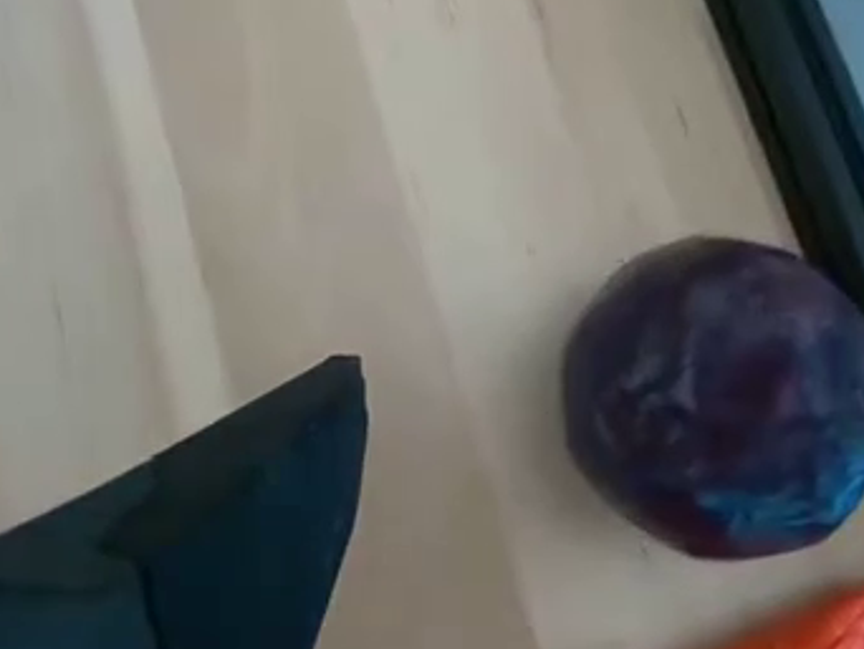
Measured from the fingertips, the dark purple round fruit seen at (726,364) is 5.0 centimetres away.
